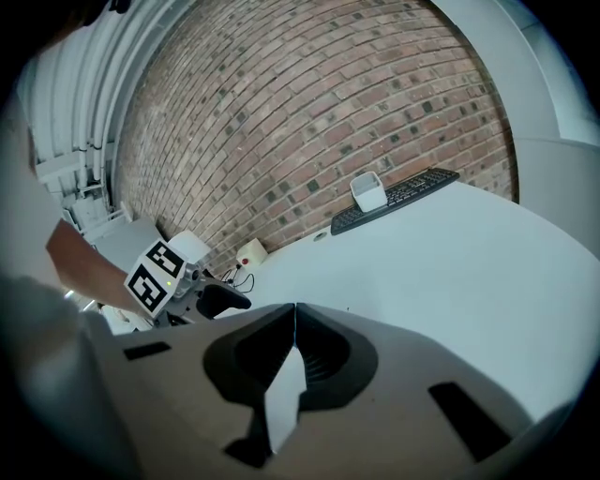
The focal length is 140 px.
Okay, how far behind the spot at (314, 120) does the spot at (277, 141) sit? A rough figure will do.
6 centimetres
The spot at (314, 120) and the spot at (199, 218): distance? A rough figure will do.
82 centimetres
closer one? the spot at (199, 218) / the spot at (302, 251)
the spot at (302, 251)
